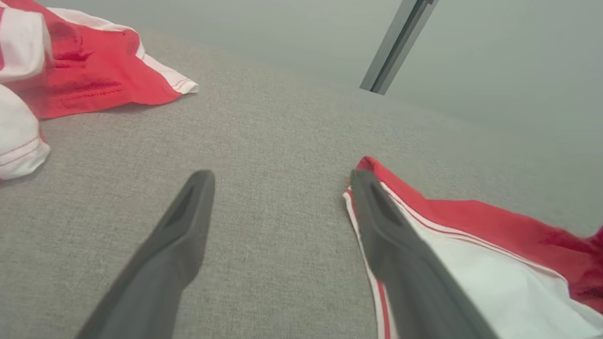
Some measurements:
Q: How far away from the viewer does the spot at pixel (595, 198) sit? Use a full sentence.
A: The spot at pixel (595, 198) sits 466 millimetres from the camera.
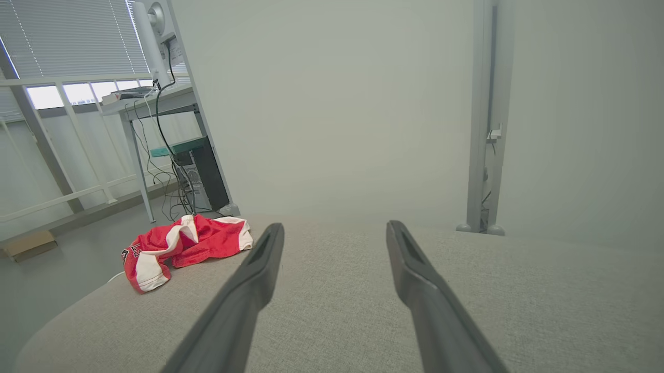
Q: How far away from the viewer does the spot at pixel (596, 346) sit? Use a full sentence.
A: The spot at pixel (596, 346) sits 207 millimetres from the camera.
